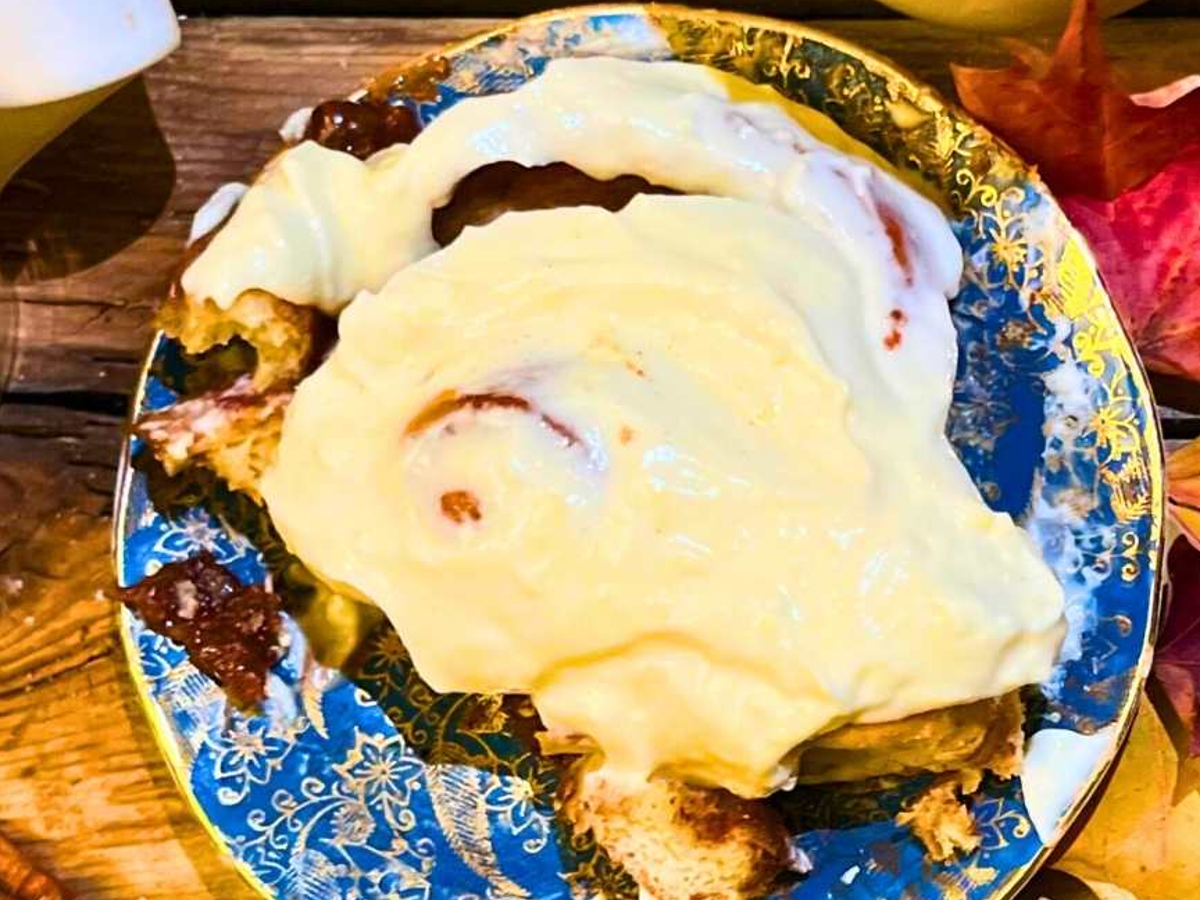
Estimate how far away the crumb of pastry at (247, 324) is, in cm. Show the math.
Edge pixels: (162, 308), (315, 357)
True size ≈ 2.1 cm
Size in the image = √((315 - 162)² + (357 - 308)²) = 161 px
Focal length ≈ 2950 px
Depth = focal length · true size / size in the image = 2950 · 2.1 / 161 = 38.5 cm
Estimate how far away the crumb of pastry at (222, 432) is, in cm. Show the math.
Edge pixels: (135, 423), (270, 464)
True size ≈ 1.8 cm
Size in the image = √((270 - 135)² + (464 - 423)²) = 141 px
Depth = focal length · true size / size in the image = 2950 · 1.8 / 141 = 37.7 cm
